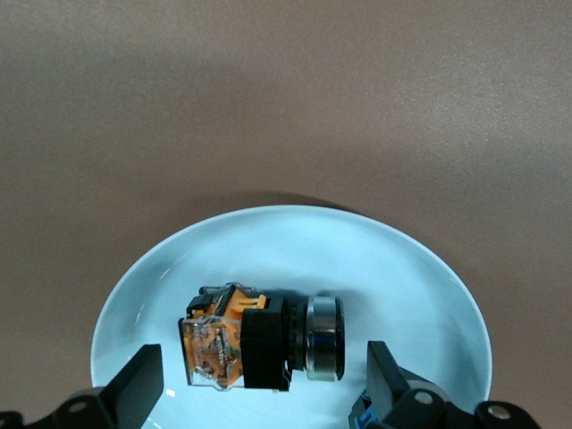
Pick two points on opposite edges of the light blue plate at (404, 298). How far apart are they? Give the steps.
Physical size ≈ 16.6 cm
Edges: (100, 317), (481, 317)
Apparent size = 481 - 100 = 381 px
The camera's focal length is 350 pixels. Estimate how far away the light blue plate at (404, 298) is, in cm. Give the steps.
Distance from the camera = focal length * physical size / apparent size = 350 * 16.6 / 381 = 15.2 cm
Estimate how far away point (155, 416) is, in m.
0.189
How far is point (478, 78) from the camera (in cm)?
13.5
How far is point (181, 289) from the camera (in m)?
0.167
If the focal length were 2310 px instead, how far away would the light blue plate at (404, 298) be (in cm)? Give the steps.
Distance from the camera = focal length * physical size / apparent size = 2310 * 16.6 / 381 = 100.6 cm
